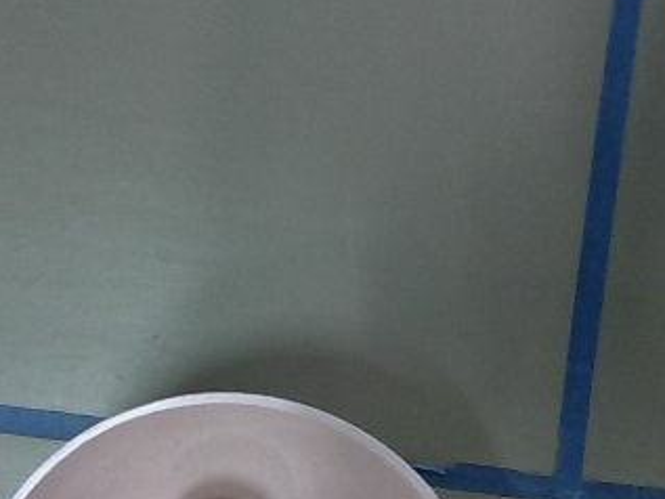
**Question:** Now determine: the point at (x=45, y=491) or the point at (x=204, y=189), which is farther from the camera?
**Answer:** the point at (x=204, y=189)

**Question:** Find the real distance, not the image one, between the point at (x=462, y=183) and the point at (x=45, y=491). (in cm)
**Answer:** ~16.7 cm

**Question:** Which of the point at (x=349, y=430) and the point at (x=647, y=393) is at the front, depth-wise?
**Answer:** the point at (x=349, y=430)

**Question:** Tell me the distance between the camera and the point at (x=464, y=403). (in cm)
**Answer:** ~33.2 cm

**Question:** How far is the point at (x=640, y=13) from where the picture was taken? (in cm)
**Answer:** ~33.4 cm

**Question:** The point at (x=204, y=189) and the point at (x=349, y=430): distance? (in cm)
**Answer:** ~11.0 cm

